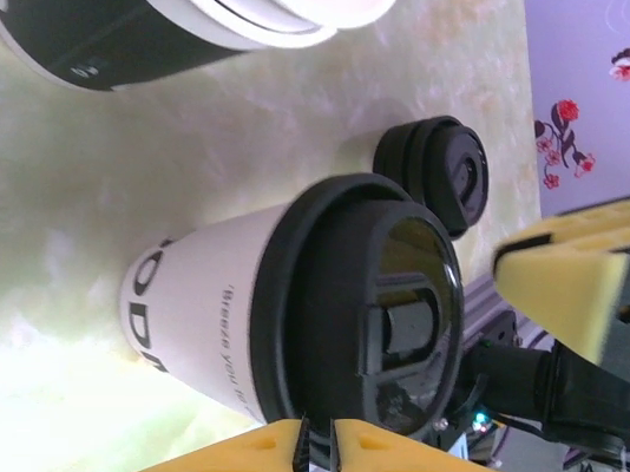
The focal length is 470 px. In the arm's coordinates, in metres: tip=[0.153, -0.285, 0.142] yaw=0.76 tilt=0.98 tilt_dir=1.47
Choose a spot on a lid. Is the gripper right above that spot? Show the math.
Lid: at (356, 341)
Spot straight below the gripper: (74, 352)
Gap right in the picture ≈ 0.018 m
Gap up in the picture ≈ 0.013 m
Picture right, in the arm's axes = (cos(yaw), sin(yaw)) = (cos(0.76), sin(0.76)) = (0.725, 0.689)
Picture up, in the arm's axes = (-sin(yaw), cos(yaw)) = (-0.689, 0.725)
Move = gap right * picture right + gap up * picture up = 0.018 * (0.725, 0.689) + 0.013 * (-0.689, 0.725) = (0.004, 0.022) m
Goal = tip + move = (0.153, -0.285) + (0.004, 0.022) = (0.157, -0.263) m
Length of the move = sqrt(0.004^2 + 0.022^2) = 0.022 m
Lined up (within 0.02 m)? 0.022 >= 0.02, so no
